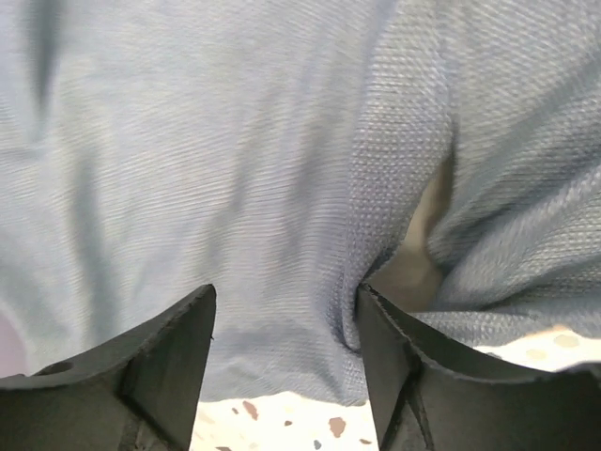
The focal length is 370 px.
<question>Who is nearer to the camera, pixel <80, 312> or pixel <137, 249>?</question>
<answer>Pixel <137, 249>.</answer>
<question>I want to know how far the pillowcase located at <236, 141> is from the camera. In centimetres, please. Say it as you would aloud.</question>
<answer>Twenty centimetres.</answer>
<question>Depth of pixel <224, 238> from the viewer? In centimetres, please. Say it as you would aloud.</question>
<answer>Twenty-three centimetres.</answer>
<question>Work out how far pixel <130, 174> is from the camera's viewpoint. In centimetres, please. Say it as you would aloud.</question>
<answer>Twenty-four centimetres.</answer>
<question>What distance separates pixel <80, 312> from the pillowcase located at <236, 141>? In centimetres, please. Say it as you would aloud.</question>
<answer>Twenty-two centimetres.</answer>
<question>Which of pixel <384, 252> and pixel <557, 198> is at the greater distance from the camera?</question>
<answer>Pixel <384, 252>.</answer>
